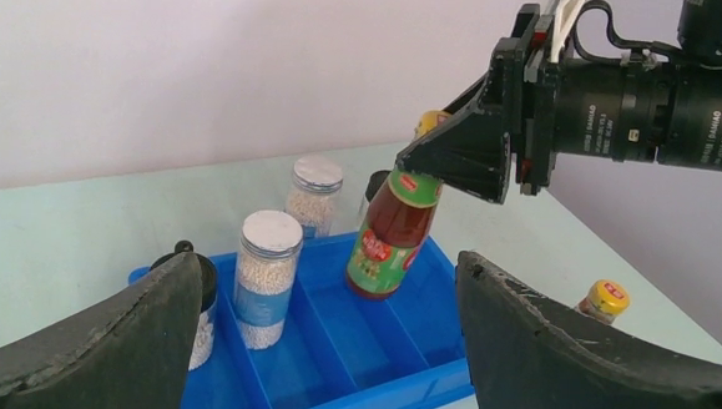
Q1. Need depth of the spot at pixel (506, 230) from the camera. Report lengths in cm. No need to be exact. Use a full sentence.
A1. Along the camera's viewing axis, the spot at pixel (506, 230) is 86 cm out.

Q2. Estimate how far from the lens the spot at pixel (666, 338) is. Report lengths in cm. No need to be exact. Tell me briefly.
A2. The depth of the spot at pixel (666, 338) is 75 cm.

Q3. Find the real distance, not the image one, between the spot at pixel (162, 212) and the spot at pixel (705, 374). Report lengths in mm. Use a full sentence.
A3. The spot at pixel (705, 374) lies at a distance from the spot at pixel (162, 212) of about 696 mm.

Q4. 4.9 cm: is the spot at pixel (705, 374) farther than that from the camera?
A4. Yes

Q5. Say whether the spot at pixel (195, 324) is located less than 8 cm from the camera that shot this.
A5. No

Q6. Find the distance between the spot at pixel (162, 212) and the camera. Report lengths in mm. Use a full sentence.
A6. The spot at pixel (162, 212) has a depth from the camera of 694 mm.

